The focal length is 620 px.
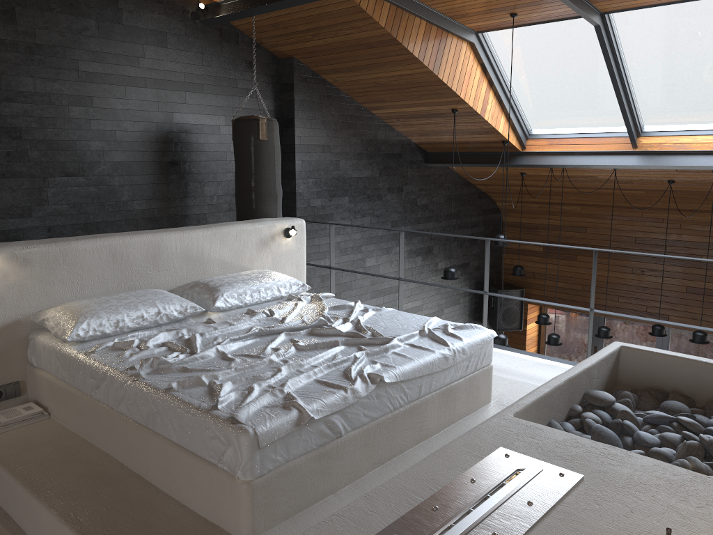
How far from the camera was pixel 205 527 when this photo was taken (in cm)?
235

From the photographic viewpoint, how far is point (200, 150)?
19.5ft

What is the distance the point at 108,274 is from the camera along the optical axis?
12.5 ft

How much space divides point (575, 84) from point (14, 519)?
6.22 metres

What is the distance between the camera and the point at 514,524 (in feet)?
5.66

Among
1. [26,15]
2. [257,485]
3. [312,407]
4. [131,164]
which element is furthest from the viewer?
[131,164]

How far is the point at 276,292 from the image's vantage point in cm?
421

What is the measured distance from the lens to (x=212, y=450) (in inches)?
92.6

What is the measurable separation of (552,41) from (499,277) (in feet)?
15.8

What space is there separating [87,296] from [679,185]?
6.63 metres

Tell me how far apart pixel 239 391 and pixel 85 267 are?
5.56 ft

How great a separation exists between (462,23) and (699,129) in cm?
264

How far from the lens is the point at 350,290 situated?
24.8ft

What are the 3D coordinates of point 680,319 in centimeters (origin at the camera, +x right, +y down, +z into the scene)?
(452, 74, 861)

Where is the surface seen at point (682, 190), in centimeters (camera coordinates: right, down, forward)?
(393, -91, 746)

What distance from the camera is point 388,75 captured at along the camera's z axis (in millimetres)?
6327

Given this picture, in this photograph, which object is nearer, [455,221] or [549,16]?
[549,16]

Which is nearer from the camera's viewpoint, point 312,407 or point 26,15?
point 312,407

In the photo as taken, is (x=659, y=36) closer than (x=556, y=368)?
No

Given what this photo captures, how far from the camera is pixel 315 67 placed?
6572mm

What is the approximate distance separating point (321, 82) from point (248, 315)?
12.4 feet

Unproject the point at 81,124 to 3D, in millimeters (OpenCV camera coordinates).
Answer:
(-2244, -1158, 5044)

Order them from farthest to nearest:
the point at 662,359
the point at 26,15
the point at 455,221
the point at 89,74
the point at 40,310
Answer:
the point at 455,221
the point at 89,74
the point at 26,15
the point at 40,310
the point at 662,359
